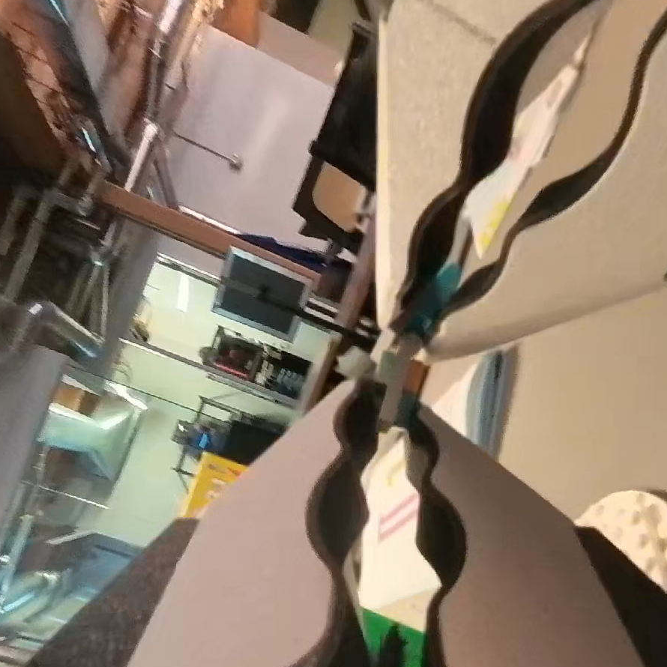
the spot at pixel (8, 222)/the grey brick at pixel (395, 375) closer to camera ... The grey brick at pixel (395, 375).
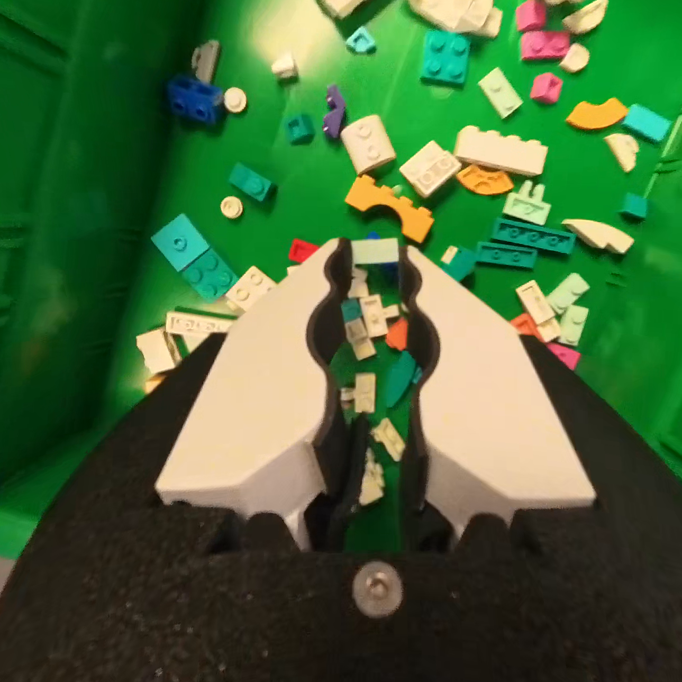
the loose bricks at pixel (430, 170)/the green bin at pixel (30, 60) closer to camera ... The green bin.
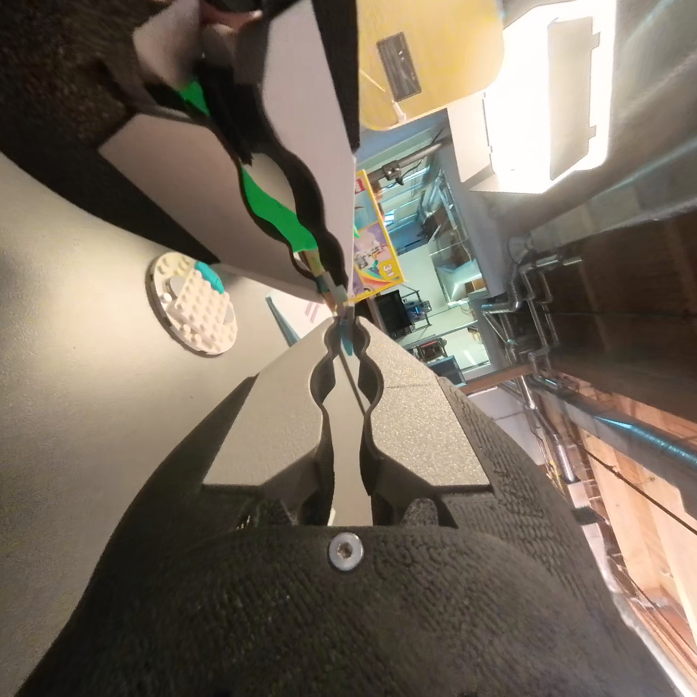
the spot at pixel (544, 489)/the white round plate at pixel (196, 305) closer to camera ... The spot at pixel (544, 489).
